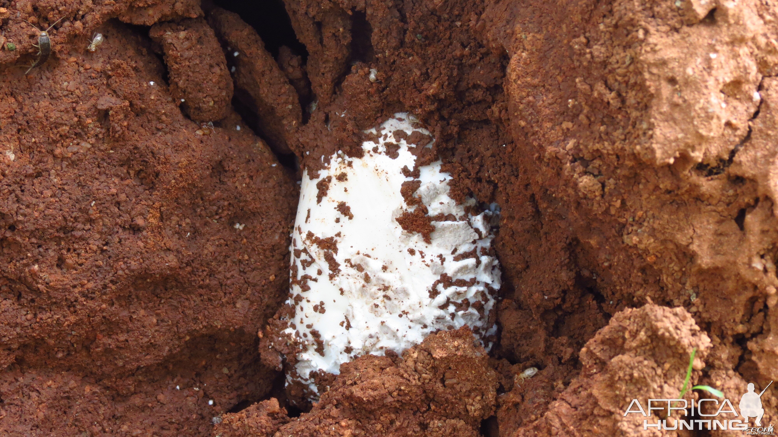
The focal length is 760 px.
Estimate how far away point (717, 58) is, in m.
0.12
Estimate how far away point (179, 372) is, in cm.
18.4
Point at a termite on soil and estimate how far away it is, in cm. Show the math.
Position in the image: (42, 45)
Edges: (28, 72), (60, 17)
Size in the image = sqrt((60 - 28)^2 + (72 - 17)^2) = 64 px
Real size ≈ 1.3 cm
Distance from the camera = focal length * real size / size in the image = 760 * 1.3 / 64 = 15.4 cm
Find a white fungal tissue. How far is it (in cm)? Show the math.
Position in the image: (385, 255)
Edges: (313, 397), (429, 136)
Size in the image = sqrt((429 - 313)^2 + (397 - 136)^2) = 286 px
Real size ≈ 6.4 cm
Distance from the camera = focal length * real size / size in the image = 760 * 6.4 / 286 = 17.0 cm
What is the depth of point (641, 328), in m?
0.13
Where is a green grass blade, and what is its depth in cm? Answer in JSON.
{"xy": [688, 373], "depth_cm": 12.4}
